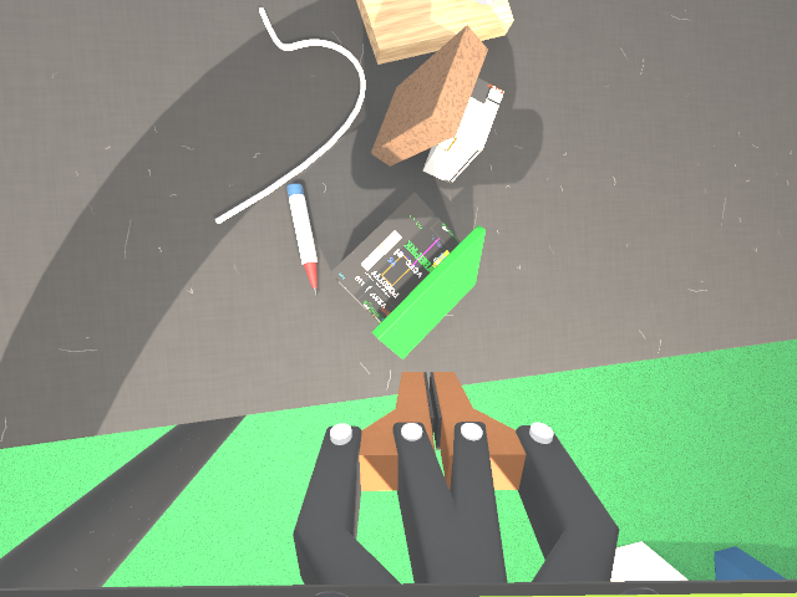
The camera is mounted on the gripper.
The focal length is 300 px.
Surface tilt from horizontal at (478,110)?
0°
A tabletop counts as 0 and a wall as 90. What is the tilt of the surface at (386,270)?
0°
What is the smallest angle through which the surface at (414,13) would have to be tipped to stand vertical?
90°
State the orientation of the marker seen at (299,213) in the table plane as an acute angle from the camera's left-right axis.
79°
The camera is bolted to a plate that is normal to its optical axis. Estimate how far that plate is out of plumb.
80°
